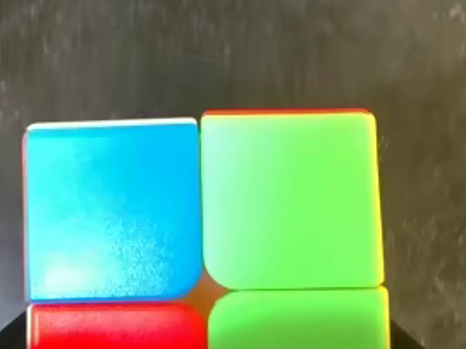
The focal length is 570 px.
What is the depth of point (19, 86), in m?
0.168
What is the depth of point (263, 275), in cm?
7.7
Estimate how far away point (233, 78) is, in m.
0.177
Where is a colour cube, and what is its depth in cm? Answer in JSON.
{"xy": [236, 196], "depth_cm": 7.9}
